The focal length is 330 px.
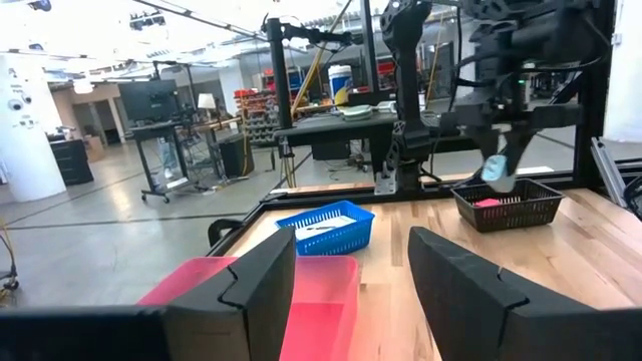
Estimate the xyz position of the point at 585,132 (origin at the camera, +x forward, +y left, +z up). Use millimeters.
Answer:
(691, -563, 109)

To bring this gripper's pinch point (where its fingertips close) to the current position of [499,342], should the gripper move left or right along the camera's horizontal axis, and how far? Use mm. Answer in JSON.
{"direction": "right", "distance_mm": 23}

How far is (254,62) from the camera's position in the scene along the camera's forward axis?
4.275m

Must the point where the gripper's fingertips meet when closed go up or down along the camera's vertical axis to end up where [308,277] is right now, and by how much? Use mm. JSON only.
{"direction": "down", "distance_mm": 110}

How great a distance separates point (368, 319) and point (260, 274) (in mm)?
366

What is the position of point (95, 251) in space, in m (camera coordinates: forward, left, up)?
(2.511, 1.778, -0.528)

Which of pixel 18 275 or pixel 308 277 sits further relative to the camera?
pixel 18 275

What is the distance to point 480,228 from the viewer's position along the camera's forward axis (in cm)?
58.3

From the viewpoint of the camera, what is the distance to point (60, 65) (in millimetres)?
4196

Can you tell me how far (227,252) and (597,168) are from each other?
0.815 m

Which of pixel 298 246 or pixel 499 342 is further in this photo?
pixel 298 246

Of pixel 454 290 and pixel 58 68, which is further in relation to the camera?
pixel 58 68

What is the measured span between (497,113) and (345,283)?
1.015 ft

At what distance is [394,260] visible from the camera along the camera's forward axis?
0.514 metres

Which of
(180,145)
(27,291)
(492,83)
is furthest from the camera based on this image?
(180,145)

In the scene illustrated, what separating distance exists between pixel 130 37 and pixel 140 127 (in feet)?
4.689

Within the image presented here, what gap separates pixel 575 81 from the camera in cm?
68.7

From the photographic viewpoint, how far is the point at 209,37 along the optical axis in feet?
13.656

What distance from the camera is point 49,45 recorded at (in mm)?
3995

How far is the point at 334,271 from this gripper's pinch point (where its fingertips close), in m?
0.343

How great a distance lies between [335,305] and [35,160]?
4938 millimetres

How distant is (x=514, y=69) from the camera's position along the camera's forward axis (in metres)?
0.415

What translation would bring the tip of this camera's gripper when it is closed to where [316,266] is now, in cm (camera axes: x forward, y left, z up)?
(33.4, 2.0, -9.4)

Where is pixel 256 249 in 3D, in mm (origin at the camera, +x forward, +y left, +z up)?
(86, 18, -17)

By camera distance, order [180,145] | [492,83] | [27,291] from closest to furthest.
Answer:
1. [492,83]
2. [27,291]
3. [180,145]

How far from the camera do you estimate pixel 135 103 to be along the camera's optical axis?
134.50 inches

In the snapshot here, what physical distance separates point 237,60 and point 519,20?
4367mm
